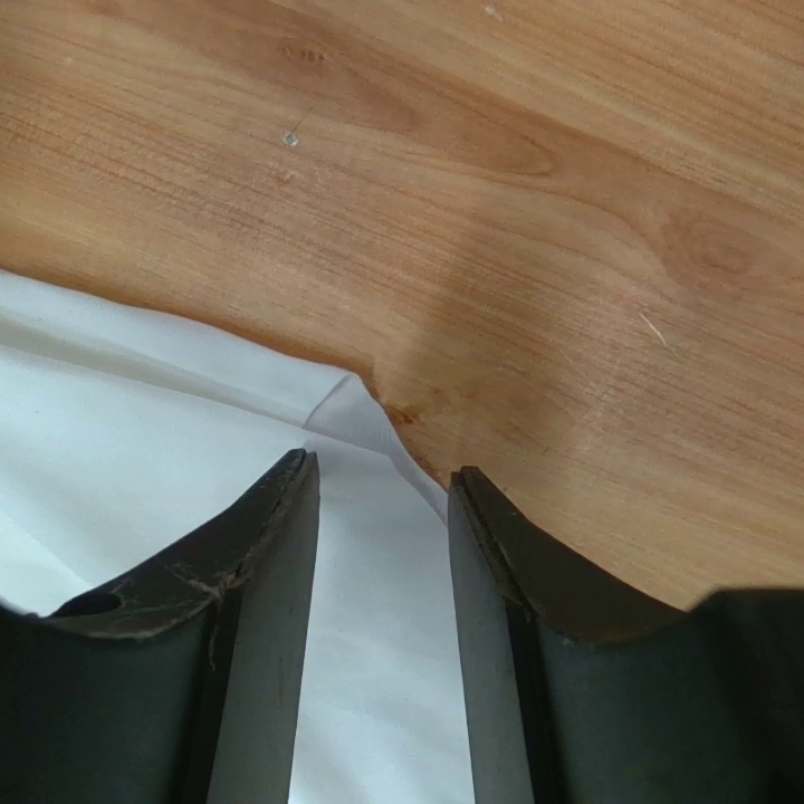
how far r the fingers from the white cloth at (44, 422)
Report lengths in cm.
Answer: The white cloth at (44, 422) is 7.9 centimetres away.
